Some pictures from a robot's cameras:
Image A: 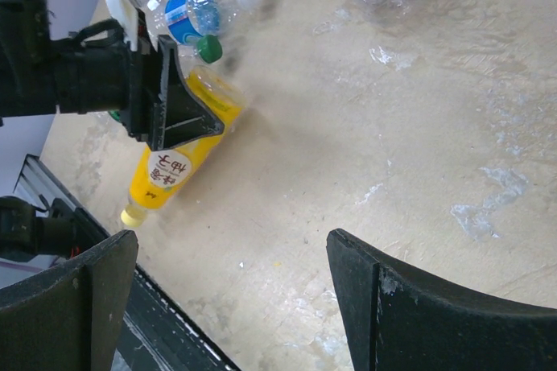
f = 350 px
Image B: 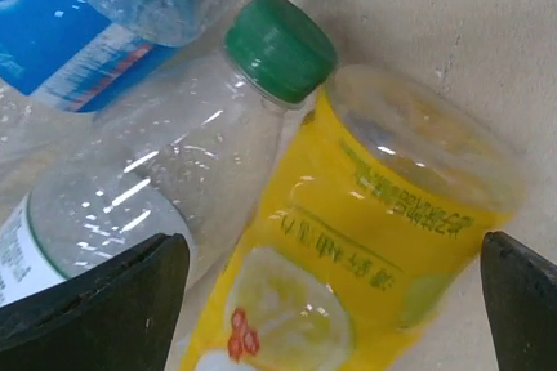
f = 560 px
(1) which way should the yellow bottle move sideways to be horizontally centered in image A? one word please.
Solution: Right
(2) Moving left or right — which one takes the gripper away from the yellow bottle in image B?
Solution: Left
